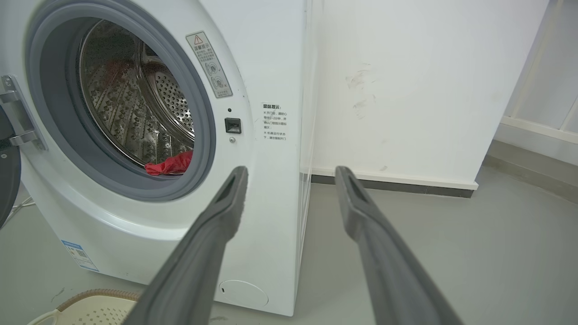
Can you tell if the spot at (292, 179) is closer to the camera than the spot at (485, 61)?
yes
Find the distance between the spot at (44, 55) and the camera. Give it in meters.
approximately 0.328 meters
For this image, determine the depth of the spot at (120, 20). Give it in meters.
approximately 0.272 meters
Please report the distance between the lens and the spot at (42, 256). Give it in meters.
approximately 0.663 meters
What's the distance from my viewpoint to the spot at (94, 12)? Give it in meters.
approximately 0.274 meters
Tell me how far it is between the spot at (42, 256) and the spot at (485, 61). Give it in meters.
approximately 1.547 meters
